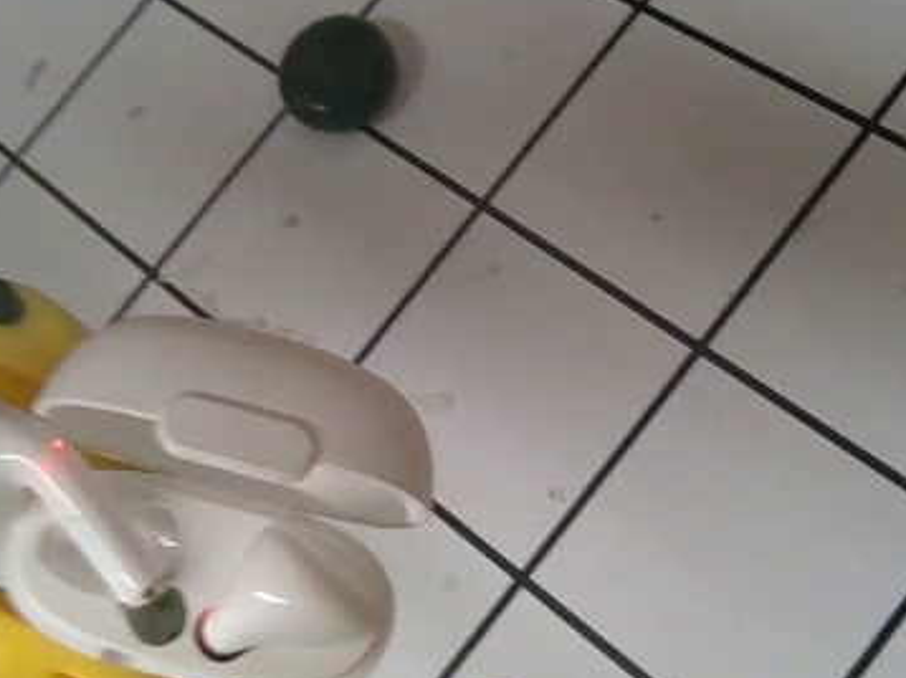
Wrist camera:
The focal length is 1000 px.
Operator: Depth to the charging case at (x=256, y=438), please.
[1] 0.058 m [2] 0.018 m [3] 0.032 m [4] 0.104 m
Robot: [4] 0.104 m
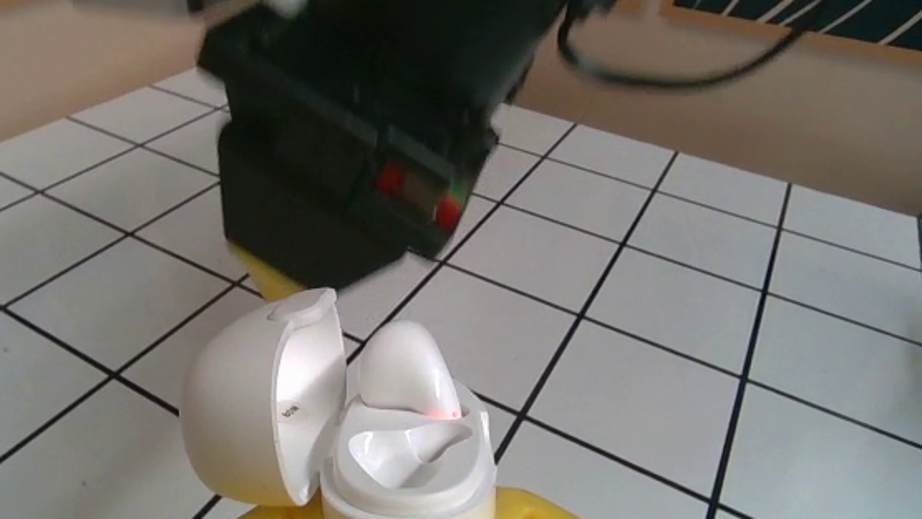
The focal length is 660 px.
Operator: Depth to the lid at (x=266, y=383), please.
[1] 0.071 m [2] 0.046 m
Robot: [1] 0.071 m
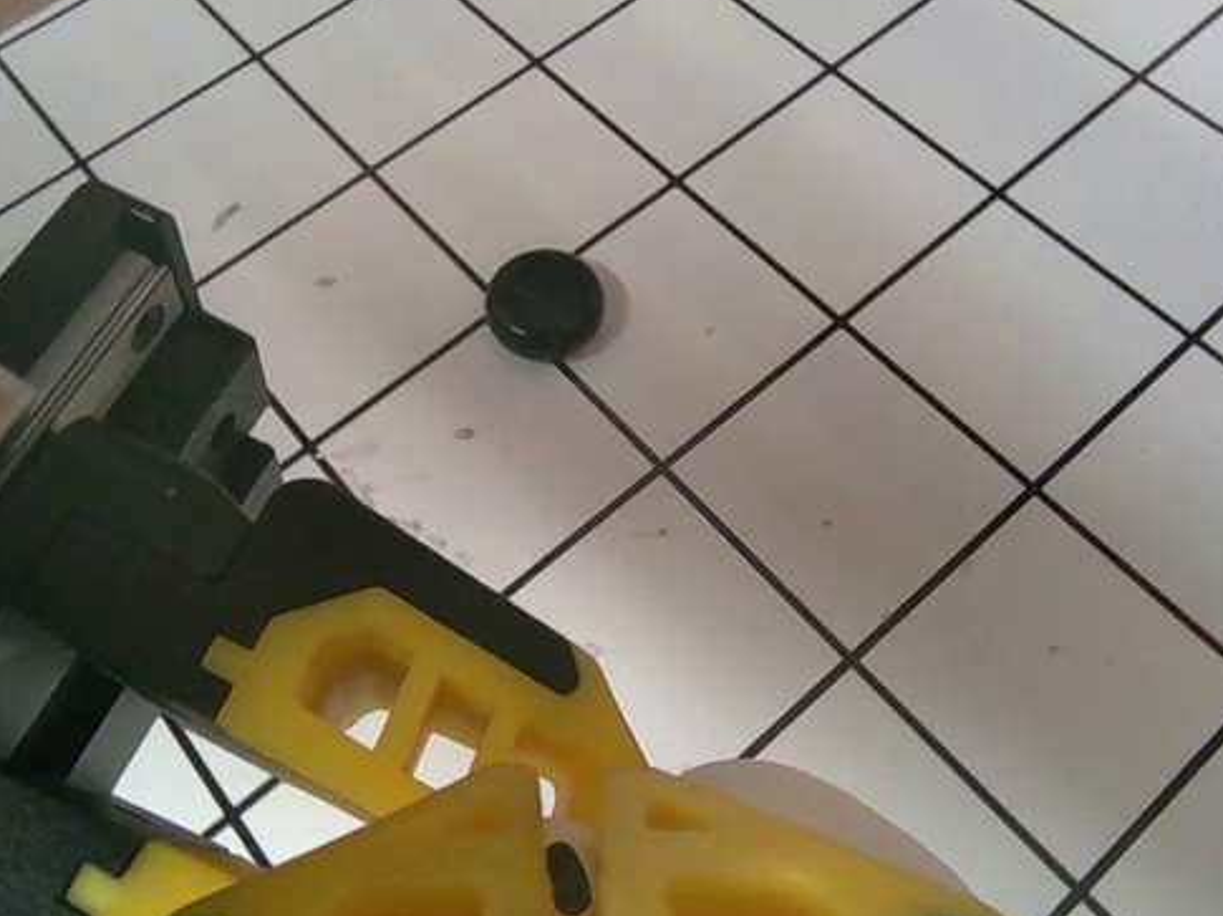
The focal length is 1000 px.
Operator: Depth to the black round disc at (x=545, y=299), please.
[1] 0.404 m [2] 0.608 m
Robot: [1] 0.404 m
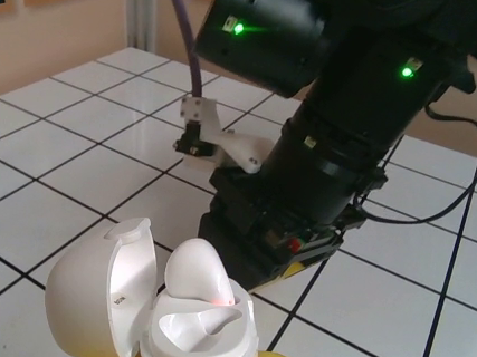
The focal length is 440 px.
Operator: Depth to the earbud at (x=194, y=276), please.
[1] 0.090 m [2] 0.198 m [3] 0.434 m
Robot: [1] 0.090 m
